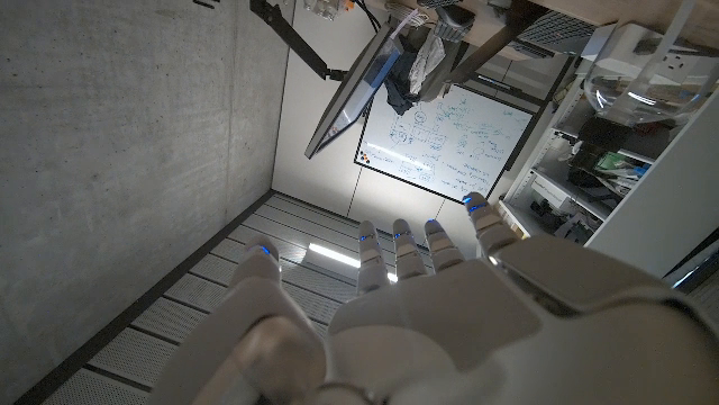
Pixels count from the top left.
point (373, 116) z-depth = 2.0 metres
point (133, 110) camera depth = 1.0 metres
point (243, 162) depth = 2.0 metres
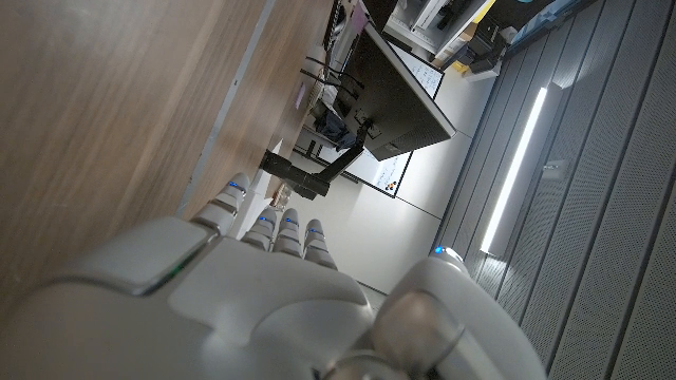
point (340, 254) z-depth = 2.3 metres
point (476, 204) camera depth = 2.1 metres
point (471, 60) depth = 2.2 metres
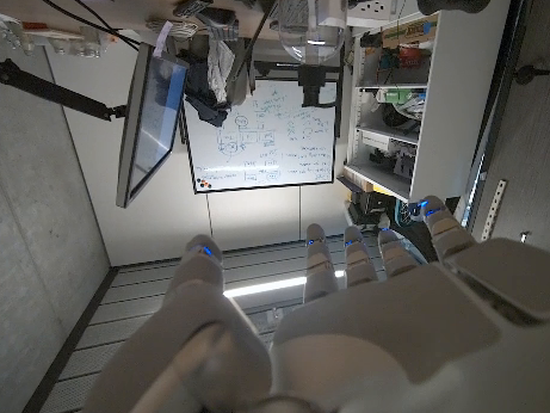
point (54, 377) z-depth = 1.6 metres
point (286, 20) camera depth = 0.3 metres
point (91, 201) depth = 2.4 metres
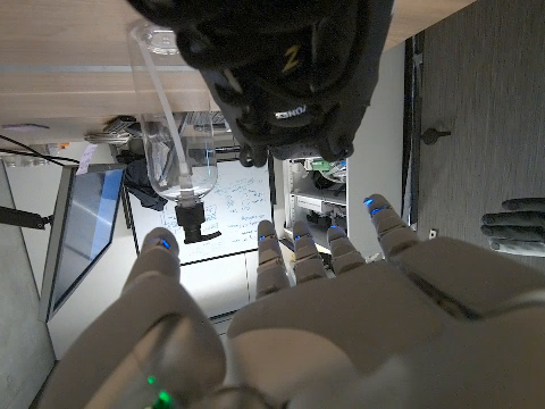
point (218, 198) z-depth = 2.2 metres
point (371, 165) camera depth = 1.7 metres
point (17, 337) depth = 1.6 metres
